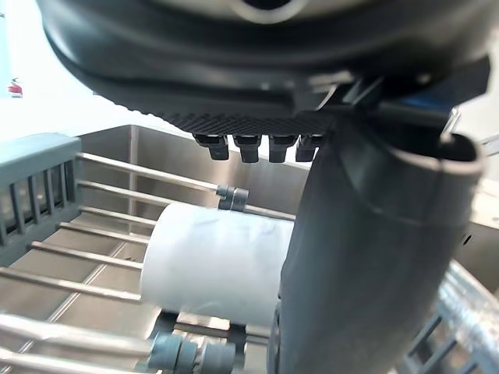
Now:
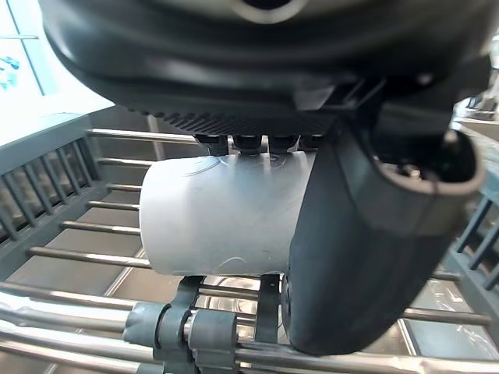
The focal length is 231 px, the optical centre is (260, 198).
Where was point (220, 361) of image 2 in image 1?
out of view
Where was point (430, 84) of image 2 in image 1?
on the gripper
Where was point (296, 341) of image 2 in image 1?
out of view
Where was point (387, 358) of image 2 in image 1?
out of view
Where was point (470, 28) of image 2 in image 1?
on the gripper
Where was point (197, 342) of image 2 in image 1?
out of view
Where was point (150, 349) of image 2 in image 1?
out of view
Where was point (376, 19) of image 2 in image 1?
on the gripper
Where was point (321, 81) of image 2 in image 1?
on the gripper
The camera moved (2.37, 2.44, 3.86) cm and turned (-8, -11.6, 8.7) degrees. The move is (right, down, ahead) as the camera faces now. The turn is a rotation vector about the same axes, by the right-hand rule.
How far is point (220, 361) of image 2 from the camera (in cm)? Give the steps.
Match in image 1: out of view, so can't triangulate
Depth by eye ≈ 8.9 cm
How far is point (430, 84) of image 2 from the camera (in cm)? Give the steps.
Match in image 1: it moves with the camera, so can't triangulate
Depth by eye ≈ 4.6 cm
